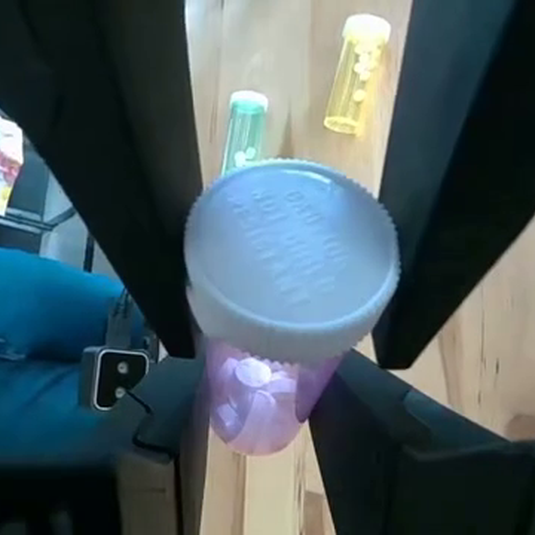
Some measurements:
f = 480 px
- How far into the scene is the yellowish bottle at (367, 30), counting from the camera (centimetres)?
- approx. 27.9 cm
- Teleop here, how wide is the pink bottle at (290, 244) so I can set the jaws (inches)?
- approx. 1.0 in
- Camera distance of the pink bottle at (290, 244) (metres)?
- approx. 0.059 m
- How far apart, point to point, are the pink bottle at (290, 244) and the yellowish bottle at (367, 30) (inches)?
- approx. 10.6 in
